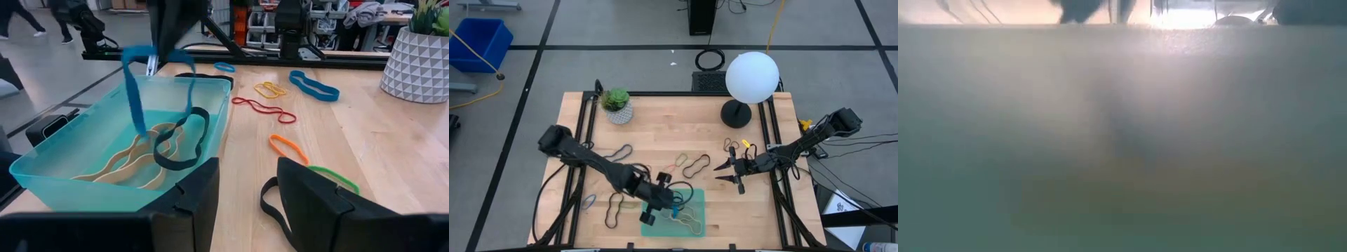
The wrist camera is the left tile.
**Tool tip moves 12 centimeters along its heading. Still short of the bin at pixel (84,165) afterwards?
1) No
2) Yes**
2) Yes

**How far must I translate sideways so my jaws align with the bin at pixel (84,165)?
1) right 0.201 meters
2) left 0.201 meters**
2) left 0.201 meters

